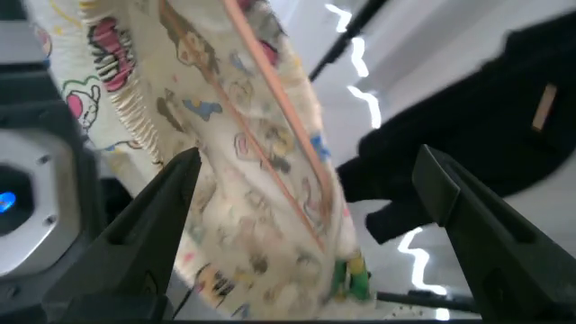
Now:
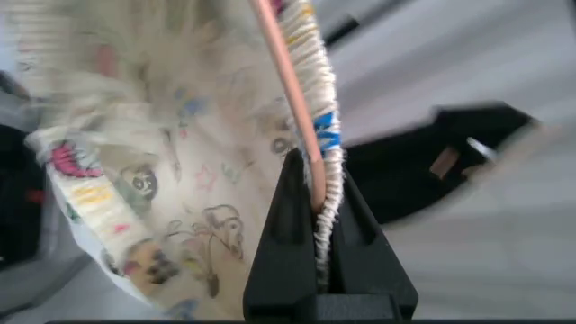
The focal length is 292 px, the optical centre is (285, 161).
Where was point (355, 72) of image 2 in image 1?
[408, 27]
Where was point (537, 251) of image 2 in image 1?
out of view
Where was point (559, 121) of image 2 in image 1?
out of view
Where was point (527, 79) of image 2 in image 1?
out of view
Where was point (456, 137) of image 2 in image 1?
[554, 67]
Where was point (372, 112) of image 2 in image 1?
[437, 64]
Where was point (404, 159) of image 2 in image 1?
[489, 111]
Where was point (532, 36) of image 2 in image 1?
out of view
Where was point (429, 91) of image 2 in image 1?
[503, 19]
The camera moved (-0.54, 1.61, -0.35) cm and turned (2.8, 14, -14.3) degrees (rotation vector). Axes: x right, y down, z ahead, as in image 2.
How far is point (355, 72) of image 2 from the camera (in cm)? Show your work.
Same point in image 1: (408, 27)
Lens distortion: small
Corrected for the turn = (408, 27) rotated by (-2.8, -14, 14.3) degrees = (354, 76)
Shift in y = 76 − 72 = 4 px, too small to triangulate
Estimated depth ≈ 146.0 cm
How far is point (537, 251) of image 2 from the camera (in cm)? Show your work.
Same point in image 1: out of view, so can't triangulate
Estimated depth ≈ 86.3 cm
